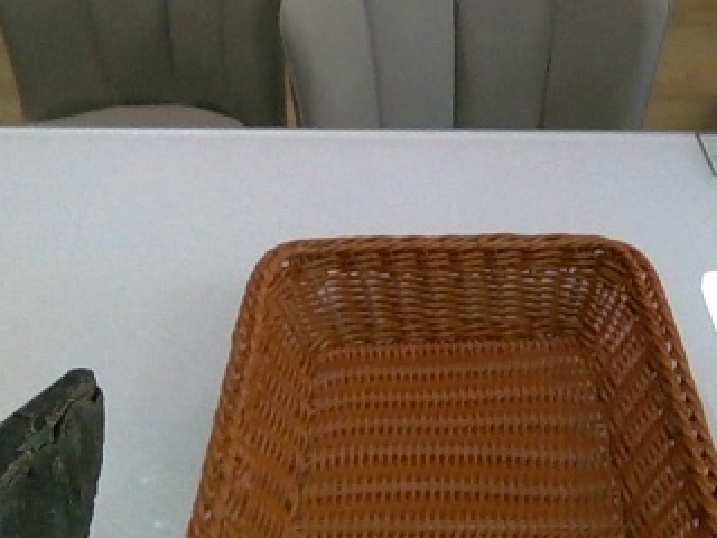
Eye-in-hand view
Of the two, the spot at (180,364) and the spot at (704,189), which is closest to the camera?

The spot at (180,364)

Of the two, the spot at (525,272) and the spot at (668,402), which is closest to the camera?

The spot at (668,402)

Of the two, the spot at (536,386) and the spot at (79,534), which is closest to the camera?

The spot at (79,534)

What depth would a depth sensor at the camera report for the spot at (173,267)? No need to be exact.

Roughly 0.67m

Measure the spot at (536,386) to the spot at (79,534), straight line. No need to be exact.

Roughly 0.47m

